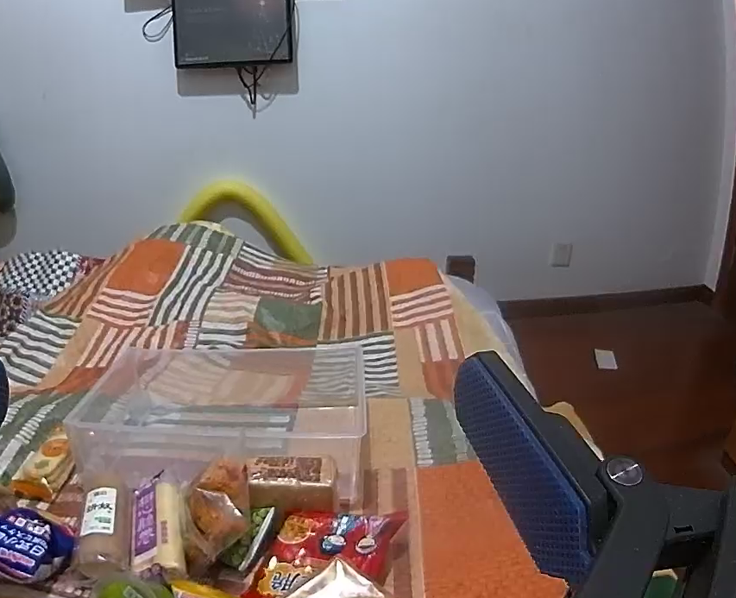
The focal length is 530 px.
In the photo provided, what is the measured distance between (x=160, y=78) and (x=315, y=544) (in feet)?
5.52

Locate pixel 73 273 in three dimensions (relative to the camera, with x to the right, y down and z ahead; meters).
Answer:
(-0.715, -0.046, 1.166)

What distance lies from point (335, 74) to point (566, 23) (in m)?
0.89

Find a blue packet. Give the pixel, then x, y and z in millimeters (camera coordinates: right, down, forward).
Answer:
(11, 543), at (-234, 189, 289)

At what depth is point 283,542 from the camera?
1.146ft

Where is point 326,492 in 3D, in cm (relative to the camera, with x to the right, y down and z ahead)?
(-2.4, 14.4, 38.0)

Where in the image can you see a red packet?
(331, 543)

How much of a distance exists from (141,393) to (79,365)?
288 millimetres

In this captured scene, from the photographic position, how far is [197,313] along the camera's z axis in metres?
0.85

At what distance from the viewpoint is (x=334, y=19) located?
158.7cm

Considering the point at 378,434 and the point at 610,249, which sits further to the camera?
the point at 610,249

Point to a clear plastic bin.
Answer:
[219,406]

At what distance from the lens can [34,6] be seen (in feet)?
4.64

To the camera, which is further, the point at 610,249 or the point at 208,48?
the point at 610,249

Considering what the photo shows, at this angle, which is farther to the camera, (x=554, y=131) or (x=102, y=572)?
(x=554, y=131)

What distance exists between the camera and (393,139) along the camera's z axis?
1772 mm

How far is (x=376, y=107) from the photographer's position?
172.2cm

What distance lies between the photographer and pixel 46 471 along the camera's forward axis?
0.42 meters

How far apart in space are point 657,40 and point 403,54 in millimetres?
1084

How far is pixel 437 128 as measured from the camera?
1.77 metres
